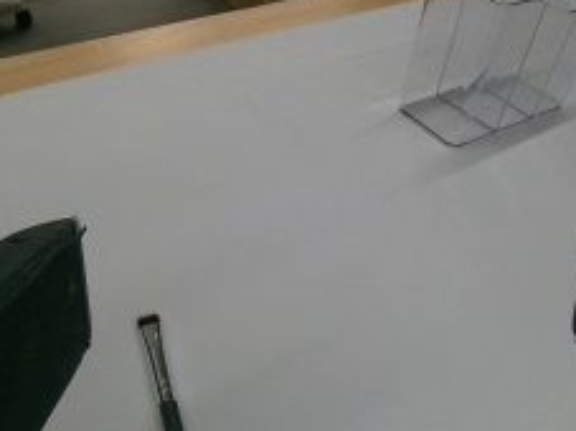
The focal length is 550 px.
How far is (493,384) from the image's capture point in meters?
0.247

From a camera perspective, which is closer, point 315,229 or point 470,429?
point 470,429

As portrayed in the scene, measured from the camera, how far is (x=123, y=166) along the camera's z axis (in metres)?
0.337

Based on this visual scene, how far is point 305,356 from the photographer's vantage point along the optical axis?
0.249 meters

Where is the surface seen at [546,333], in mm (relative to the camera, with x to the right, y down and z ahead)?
(126, 57, 271)

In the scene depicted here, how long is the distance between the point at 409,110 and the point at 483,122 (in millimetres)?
52

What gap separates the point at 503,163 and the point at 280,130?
0.498 feet

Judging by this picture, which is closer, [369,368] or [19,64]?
[369,368]

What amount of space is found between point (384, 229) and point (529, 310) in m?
0.085

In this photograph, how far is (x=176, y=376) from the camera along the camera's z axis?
237mm

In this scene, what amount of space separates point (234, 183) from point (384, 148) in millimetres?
108

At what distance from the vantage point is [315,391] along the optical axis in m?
0.237

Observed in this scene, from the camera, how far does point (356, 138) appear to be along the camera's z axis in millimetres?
379

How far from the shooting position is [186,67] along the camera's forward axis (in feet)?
1.416

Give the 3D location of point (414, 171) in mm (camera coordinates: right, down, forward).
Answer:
(81, -29, 357)

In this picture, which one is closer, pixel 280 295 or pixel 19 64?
pixel 280 295

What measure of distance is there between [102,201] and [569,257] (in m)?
0.265

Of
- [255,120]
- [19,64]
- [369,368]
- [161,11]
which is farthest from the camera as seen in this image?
[161,11]

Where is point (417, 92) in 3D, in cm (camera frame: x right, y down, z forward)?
(9.1, -8.7, 38.8)

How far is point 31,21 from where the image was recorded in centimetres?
175.7

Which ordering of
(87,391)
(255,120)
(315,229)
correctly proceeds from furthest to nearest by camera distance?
(255,120) > (315,229) > (87,391)

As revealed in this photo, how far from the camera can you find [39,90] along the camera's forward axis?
392 millimetres

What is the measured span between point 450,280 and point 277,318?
9.5 cm
